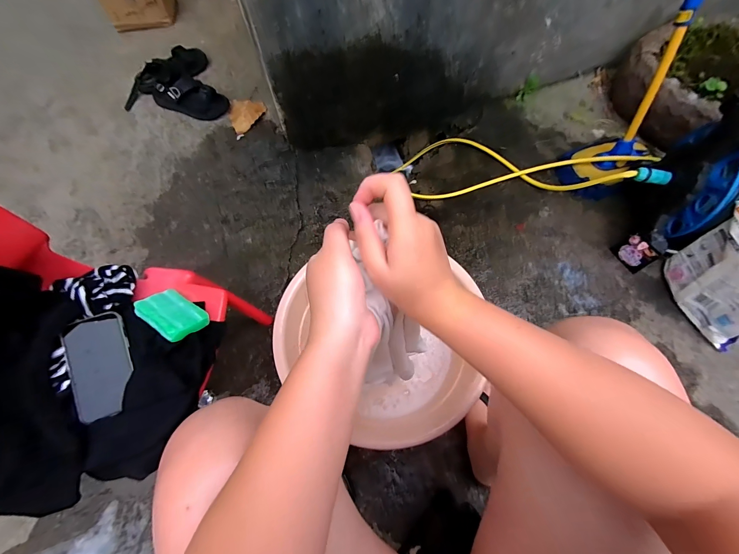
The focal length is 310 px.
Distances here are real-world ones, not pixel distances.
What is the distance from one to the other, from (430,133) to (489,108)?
216 millimetres

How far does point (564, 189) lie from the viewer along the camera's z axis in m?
0.93

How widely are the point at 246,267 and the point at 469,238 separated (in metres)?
0.64

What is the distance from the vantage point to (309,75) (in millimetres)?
822

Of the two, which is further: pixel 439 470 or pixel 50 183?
pixel 50 183

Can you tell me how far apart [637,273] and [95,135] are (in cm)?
158.6

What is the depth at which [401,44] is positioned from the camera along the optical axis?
0.84 metres

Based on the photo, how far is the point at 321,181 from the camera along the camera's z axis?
98.8cm

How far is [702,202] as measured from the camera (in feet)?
2.25

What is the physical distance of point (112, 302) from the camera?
0.50 meters

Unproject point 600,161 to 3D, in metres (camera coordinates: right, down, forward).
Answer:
(0.673, -0.336, 0.905)

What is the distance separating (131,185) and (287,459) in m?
1.03

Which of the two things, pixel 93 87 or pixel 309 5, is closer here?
pixel 309 5

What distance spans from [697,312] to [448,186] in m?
0.69

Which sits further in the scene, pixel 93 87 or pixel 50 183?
pixel 93 87

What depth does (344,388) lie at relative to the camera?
229 mm

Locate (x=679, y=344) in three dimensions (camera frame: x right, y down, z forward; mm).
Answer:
(711, 154, 715)

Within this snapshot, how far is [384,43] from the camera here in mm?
820

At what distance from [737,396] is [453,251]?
2.174ft

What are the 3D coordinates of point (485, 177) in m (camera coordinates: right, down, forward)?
(0.367, -0.317, 0.988)

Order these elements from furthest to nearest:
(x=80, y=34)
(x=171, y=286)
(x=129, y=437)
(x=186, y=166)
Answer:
(x=80, y=34)
(x=186, y=166)
(x=171, y=286)
(x=129, y=437)

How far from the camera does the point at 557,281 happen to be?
80.7 cm

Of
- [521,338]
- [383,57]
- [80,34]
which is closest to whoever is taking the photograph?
[521,338]
